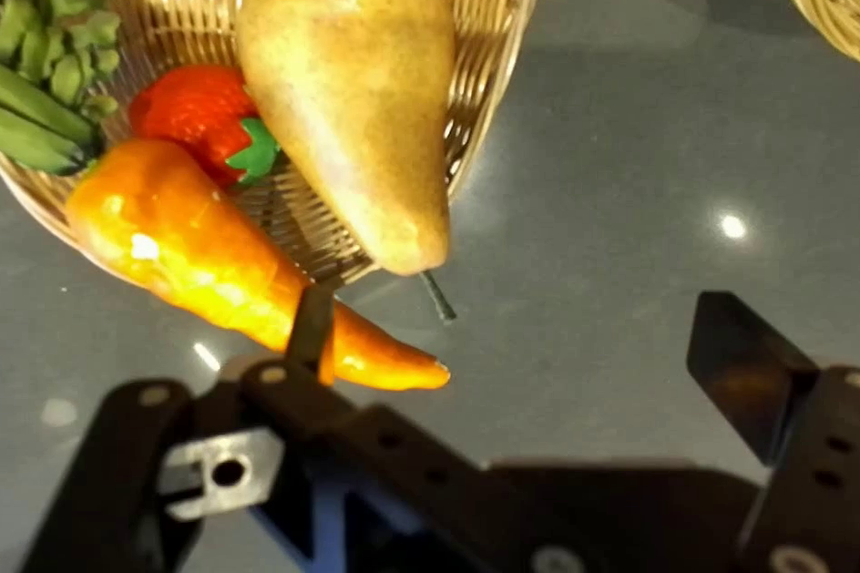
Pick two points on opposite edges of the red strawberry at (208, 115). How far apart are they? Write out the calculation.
Physical span ~ 4.4 cm
Edges: (154, 83), (277, 156)
Apparent span = sqrt((277 - 154)**2 + (156 - 83)**2) = 143 px
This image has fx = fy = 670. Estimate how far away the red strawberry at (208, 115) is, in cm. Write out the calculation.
Distance = focal length * physical span / apparent span = 670 * 4.4 / 143 = 20.6 cm
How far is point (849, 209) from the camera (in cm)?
31.4
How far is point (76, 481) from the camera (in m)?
0.088
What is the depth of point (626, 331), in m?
0.342
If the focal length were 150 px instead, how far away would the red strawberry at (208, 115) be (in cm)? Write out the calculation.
Distance = focal length * physical span / apparent span = 150 * 4.4 / 143 = 4.6 cm
